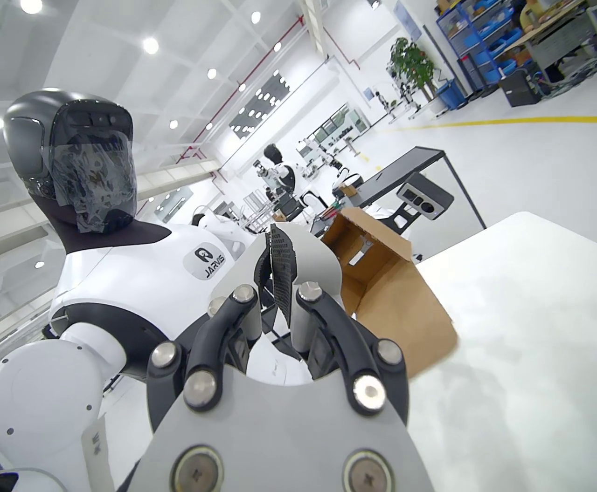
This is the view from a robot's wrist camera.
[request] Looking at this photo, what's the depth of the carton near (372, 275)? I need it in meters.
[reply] 0.281 m
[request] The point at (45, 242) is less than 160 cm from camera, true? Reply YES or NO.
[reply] NO
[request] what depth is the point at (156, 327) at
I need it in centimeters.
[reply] 31.4 cm
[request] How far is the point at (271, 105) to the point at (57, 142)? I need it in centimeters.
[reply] 756.4 cm
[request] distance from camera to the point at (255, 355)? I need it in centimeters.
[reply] 46.8 cm
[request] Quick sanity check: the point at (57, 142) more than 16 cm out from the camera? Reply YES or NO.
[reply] YES
